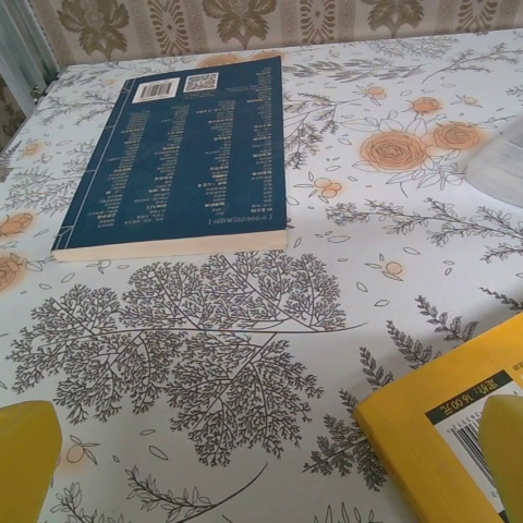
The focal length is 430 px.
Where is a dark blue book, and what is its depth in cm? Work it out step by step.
Position in the image: (181, 151)
Endpoints: (89, 164), (283, 152)
Span in pixels = √((283 - 89)² + (164 - 152)²) = 194 px
Actual span ≈ 12.6 cm
Depth = focal length × actual span / span in pixels = 430 × 12.6 / 194 = 27.9 cm
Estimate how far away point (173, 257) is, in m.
0.225
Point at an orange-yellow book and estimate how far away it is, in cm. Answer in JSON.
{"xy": [486, 377], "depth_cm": 14.9}
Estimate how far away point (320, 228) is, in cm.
22.5
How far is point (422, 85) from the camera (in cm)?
30.4
